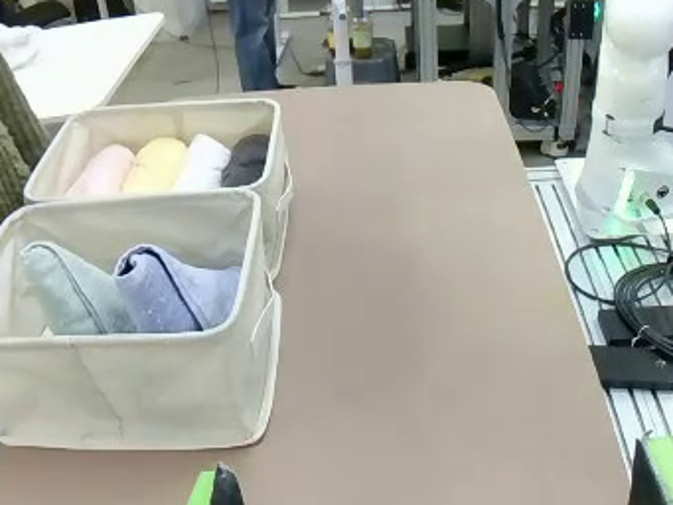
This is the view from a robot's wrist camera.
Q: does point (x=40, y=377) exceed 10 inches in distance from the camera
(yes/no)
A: Yes.
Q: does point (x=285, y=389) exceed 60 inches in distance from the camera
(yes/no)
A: No.
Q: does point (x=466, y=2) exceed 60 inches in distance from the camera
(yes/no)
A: Yes.
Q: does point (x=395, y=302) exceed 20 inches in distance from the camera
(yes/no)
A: Yes.
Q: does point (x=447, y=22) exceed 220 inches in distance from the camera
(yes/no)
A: No.
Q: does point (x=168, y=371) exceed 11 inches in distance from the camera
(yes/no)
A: Yes.
